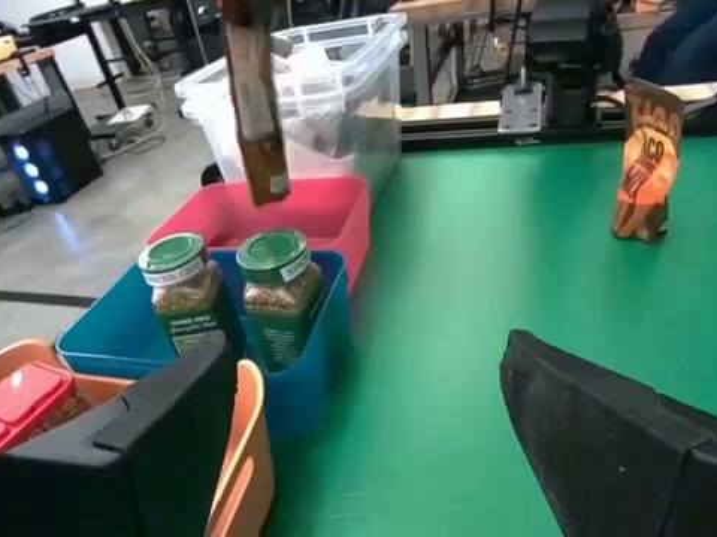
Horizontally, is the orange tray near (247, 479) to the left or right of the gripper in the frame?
left
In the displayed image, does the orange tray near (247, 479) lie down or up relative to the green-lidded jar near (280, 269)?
down
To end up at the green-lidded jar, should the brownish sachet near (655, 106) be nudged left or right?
left
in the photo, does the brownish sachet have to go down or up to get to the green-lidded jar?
down
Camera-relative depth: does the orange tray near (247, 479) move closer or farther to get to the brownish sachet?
farther
